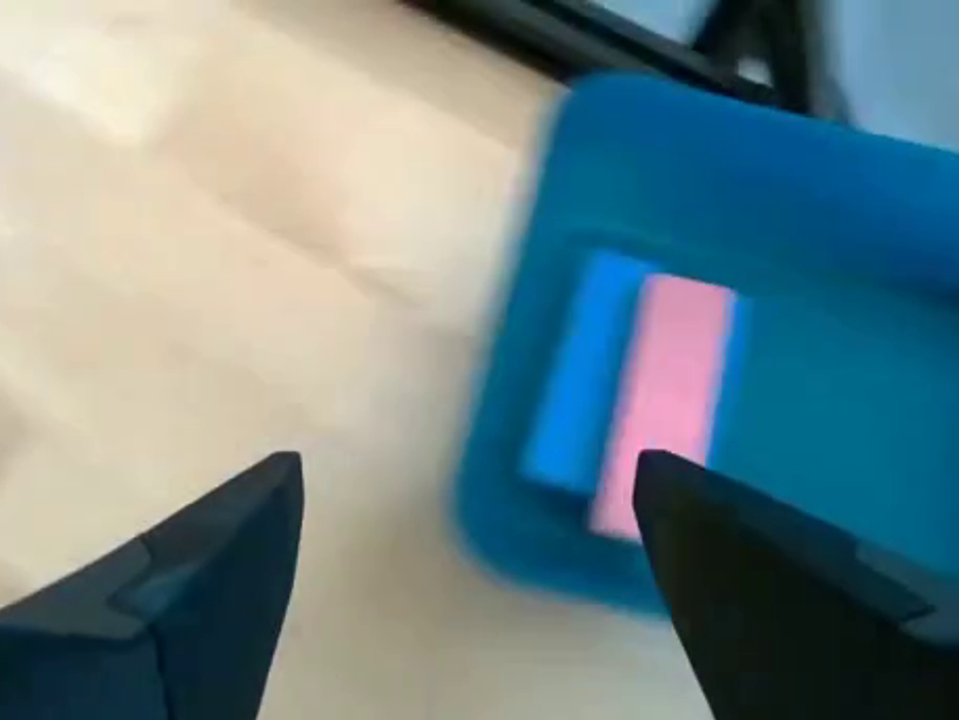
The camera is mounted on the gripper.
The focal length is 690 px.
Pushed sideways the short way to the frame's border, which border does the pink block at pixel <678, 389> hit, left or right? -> Right.
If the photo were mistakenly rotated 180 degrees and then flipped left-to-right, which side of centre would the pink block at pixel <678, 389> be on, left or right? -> Right.
